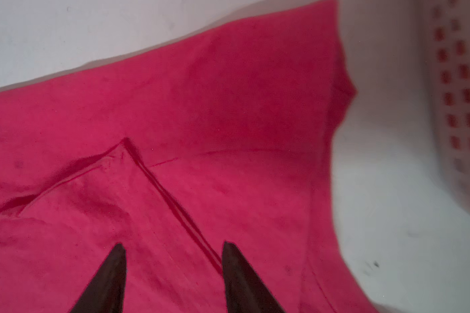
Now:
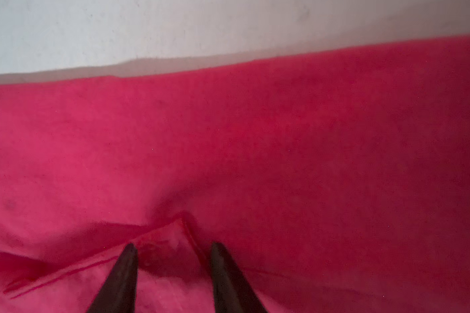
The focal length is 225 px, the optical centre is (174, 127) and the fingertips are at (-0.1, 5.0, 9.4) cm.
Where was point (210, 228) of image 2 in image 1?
[141, 143]
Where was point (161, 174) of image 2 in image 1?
[110, 118]
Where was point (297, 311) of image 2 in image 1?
[199, 174]
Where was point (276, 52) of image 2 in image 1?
[164, 43]
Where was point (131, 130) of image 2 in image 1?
[91, 97]
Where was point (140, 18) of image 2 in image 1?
[91, 39]
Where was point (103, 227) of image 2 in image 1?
[79, 161]
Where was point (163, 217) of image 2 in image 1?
[113, 145]
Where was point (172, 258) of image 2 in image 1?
[120, 166]
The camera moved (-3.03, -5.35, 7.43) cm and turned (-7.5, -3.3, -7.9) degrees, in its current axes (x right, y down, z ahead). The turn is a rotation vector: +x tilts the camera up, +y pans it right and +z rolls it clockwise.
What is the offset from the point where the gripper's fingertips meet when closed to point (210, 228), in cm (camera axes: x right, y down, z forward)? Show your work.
Match in image 1: (141, 143)
Lens distortion: small
Corrected for the turn = (141, 143) rotated by (7.5, 3.3, 7.9) degrees = (154, 110)
Disparity in y = 110 − 228 = -118 px
Pixels from centre = 110 − 127 = -17 px
Depth = (focal length × move down − pixels from centre × move ahead) / disparity = (225 × (-5.35) − (-17) × 7.43) / (-118) = (-1203.75 − (-126.31)) / (-118) = -1077.44 / (-118) = 9.1 cm
Right of the camera ≈ 1.5 cm
Down from the camera ≈ 3.8 cm
From the fingertips = (right, down, depth) − fingertips = (1.5, 3.8, 9.1) − (-0.1, 5.0, 9.4) = (1.6, -1.2, -0.3) cm
Between the fingers? maybe
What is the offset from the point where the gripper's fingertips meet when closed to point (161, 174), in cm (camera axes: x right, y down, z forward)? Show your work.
Match in image 1: (110, 118)
Lens distortion: small
Corrected for the turn = (110, 118) rotated by (7.5, 3.3, 7.9) degrees = (127, 81)
Disparity in y = 81 − 174 = -93 px
Pixels from centre = 81 − 127 = -46 px
Depth = (focal length × move down − pixels from centre × move ahead) / disparity = (225 × (-5.35) − (-46) × 7.43) / (-93) = (-1203.75 − (-341.78)) / (-93) = -861.97 / (-93) = 9.3 cm
Right of the camera = (x − centre x) × depth / focal length = (161 − 174) × 9.3 / 225 = -0.5 cm
Down from the camera = (y − centre y) × depth / focal length = (174 − 127) × 9.3 / 225 = 1.9 cm
From the fingertips = (right, down, depth) − fingertips = (-0.5, 1.9, 9.3) − (-0.1, 5.0, 9.4) = (-0.4, -3.1, -0.1) cm
Between the fingers? no
